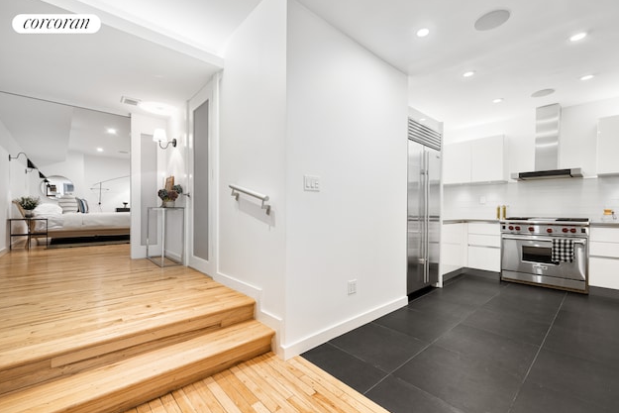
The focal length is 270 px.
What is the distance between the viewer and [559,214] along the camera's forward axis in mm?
4175

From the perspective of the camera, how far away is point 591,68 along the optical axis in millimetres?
3054

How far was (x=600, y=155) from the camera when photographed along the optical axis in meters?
3.64

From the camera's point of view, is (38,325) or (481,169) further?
(481,169)

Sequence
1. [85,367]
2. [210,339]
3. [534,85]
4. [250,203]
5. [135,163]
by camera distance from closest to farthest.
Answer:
1. [85,367]
2. [210,339]
3. [250,203]
4. [534,85]
5. [135,163]

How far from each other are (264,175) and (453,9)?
202cm

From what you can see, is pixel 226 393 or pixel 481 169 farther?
pixel 481 169

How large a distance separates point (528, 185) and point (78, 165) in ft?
36.3

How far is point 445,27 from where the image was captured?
2.36 meters

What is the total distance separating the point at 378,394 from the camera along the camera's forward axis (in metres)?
1.56

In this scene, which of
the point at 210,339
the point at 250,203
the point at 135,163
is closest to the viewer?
the point at 210,339

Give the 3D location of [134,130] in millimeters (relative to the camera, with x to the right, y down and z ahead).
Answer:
(-2739, -1192, 4197)

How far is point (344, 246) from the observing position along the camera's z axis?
2.37m

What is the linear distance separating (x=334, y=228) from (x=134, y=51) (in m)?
2.47

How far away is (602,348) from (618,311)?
1269 millimetres

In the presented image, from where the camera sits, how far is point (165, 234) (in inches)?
169

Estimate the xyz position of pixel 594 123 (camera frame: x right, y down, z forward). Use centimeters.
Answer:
(417, -122, 391)

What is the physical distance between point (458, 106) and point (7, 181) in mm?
7836

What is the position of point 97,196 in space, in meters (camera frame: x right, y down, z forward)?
(-6.48, -0.30, 8.22)

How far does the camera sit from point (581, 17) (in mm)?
2233

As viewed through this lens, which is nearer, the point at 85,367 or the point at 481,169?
the point at 85,367

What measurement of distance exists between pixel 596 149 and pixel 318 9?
437 centimetres

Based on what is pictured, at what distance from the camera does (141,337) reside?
1741mm
